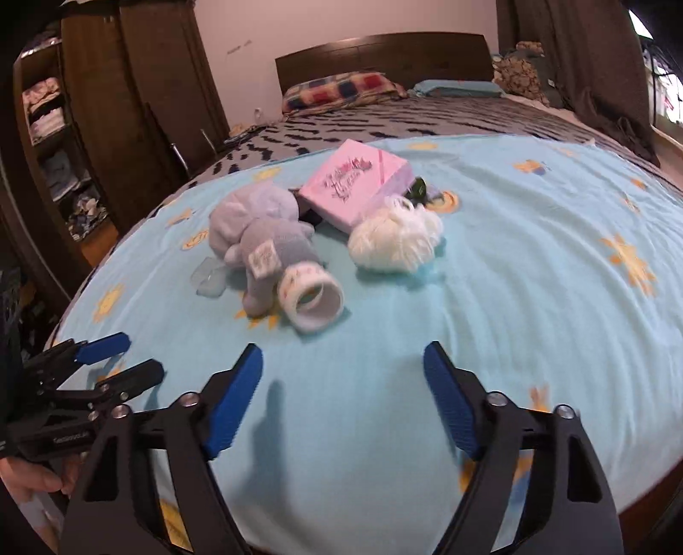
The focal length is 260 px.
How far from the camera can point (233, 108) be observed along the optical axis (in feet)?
5.293

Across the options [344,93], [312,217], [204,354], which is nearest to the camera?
[204,354]

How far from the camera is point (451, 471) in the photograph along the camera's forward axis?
0.077 meters

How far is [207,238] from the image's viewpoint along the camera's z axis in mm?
294

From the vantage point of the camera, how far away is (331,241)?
218 mm

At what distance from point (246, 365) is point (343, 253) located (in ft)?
0.412

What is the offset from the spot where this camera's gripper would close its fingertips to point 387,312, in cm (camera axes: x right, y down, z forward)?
(2.6, -1.8, 1.7)

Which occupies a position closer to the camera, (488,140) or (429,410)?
(429,410)

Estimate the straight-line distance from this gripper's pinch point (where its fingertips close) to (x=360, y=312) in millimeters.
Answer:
31

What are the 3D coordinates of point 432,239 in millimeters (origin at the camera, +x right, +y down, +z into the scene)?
(55, -25, 149)

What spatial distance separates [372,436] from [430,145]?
42.2 cm

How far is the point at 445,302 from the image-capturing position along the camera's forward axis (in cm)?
13.9

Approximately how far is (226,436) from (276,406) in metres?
0.051

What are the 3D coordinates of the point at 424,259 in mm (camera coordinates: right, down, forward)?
(49, -12, 146)

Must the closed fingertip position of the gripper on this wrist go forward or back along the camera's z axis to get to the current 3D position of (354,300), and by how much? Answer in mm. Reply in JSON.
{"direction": "forward", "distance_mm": 32}

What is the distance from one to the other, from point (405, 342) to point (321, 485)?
0.263 ft

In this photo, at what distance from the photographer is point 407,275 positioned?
166 millimetres

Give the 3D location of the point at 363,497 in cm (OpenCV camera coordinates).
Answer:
(1.0, 8.9, 8.1)

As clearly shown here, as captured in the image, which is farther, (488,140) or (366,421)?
(488,140)

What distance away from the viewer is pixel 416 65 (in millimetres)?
1226

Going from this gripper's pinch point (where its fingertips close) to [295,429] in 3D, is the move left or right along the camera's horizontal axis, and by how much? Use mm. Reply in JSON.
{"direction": "left", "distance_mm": 22}

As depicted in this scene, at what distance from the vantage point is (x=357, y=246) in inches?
6.39

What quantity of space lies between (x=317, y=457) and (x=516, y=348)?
0.345ft

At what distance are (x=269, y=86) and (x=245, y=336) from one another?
6.580 feet

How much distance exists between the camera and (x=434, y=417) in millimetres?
95

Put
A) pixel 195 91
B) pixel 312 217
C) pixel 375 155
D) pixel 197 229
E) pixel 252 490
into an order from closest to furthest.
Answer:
pixel 252 490 < pixel 375 155 < pixel 312 217 < pixel 197 229 < pixel 195 91
